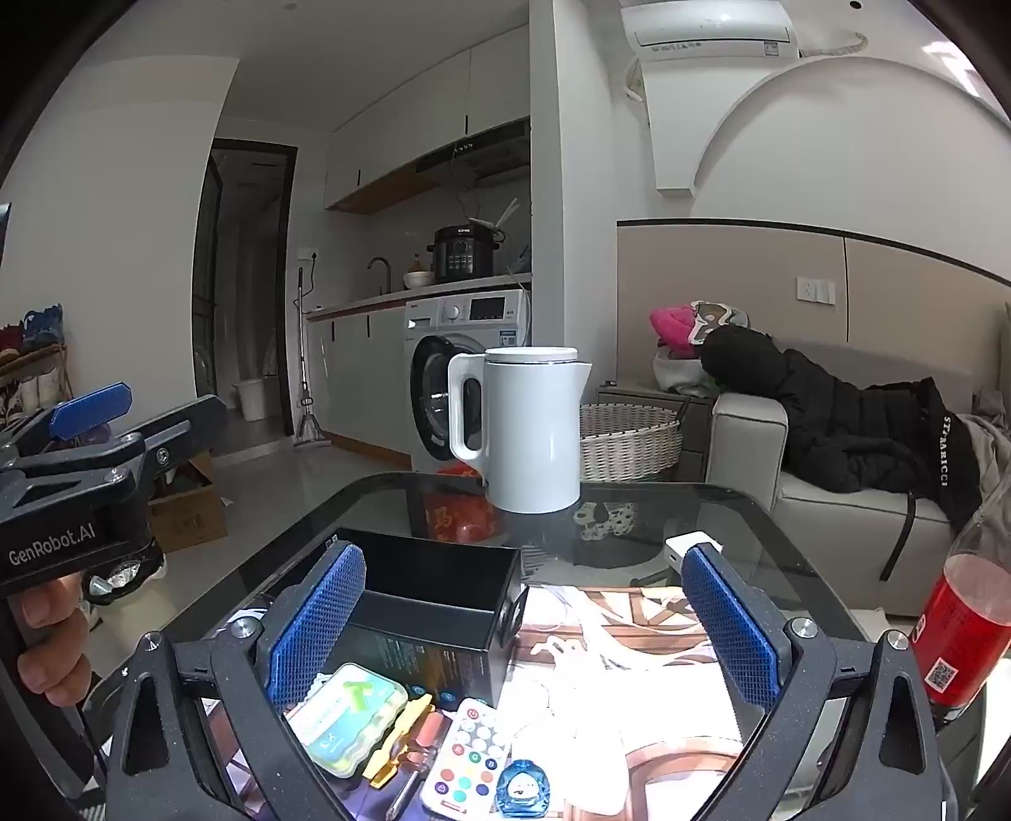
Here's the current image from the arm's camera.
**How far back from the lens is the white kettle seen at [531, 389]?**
The camera is 49.4 cm from the white kettle seen at [531, 389].

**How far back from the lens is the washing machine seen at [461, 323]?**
The camera is 138.4 cm from the washing machine seen at [461, 323].

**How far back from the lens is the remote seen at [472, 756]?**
The camera is 16.8 cm from the remote seen at [472, 756].

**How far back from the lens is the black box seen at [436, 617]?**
The camera is 31.1 cm from the black box seen at [436, 617].

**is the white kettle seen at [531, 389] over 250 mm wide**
No

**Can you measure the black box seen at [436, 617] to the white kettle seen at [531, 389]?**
Estimated: 29.9 cm.

